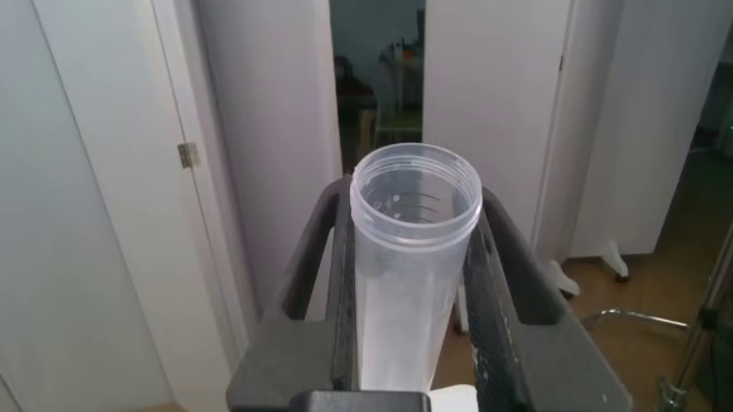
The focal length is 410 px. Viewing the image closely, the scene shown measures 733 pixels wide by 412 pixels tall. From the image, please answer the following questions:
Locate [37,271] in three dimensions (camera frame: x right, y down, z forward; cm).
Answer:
(-82.2, 16.3, 102.4)

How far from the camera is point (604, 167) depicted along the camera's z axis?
1.594 metres

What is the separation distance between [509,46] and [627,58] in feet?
1.922

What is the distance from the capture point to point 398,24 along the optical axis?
9.451 ft

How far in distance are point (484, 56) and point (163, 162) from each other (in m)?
0.866

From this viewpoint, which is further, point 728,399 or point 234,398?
point 728,399

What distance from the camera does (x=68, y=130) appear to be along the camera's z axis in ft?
3.006

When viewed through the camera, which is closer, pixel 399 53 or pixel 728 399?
pixel 728 399

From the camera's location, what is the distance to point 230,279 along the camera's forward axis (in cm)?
85.3

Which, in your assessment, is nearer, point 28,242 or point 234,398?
point 234,398

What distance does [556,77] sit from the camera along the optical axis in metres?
1.151

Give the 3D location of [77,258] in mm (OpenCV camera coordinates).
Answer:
(-728, 133, 1034)

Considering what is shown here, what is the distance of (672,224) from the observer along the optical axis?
6.663 ft

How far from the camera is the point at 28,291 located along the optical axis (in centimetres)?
104.0

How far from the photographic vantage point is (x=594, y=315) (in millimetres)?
1456

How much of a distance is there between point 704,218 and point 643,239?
64.3 centimetres

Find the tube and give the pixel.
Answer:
(411, 283)

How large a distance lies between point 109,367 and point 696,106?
2122 mm
